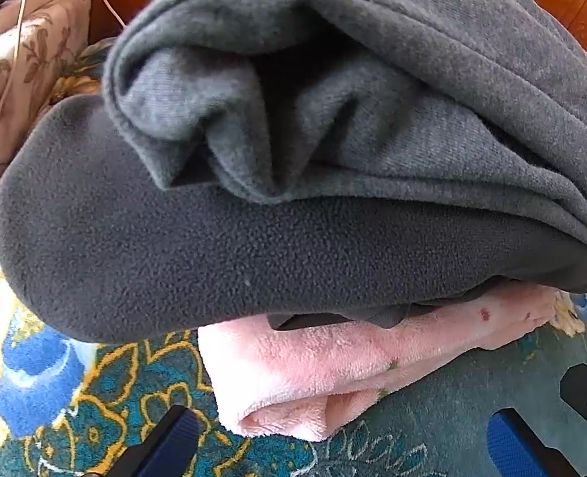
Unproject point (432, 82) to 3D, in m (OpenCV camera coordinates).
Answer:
(0.030, -0.038, 0.072)

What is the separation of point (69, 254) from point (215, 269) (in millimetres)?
45

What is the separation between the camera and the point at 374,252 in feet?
0.309

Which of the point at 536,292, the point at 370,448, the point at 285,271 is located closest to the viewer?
the point at 285,271

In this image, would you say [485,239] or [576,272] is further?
[576,272]

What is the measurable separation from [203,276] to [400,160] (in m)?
0.057

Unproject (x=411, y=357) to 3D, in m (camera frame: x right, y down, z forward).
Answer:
(0.059, 0.059, 0.161)

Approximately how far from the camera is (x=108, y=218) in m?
0.089

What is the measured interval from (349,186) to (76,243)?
0.249ft

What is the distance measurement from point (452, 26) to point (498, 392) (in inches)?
10.10

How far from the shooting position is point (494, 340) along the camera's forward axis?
22.5 centimetres

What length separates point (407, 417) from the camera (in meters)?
0.185

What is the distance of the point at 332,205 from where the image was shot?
0.090m

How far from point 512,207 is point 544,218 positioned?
2.1 centimetres

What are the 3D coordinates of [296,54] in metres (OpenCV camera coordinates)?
(0.000, -0.040, 0.069)

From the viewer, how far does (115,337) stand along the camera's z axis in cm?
9.4

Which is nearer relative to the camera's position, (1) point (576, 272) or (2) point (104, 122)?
(2) point (104, 122)

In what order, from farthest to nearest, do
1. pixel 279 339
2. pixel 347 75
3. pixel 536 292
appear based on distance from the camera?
1. pixel 536 292
2. pixel 279 339
3. pixel 347 75

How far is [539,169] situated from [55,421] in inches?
8.88

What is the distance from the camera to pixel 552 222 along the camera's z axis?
10.4cm

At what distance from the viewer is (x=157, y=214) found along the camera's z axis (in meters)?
0.089

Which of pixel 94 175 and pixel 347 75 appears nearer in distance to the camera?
pixel 347 75

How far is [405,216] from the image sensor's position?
0.307ft
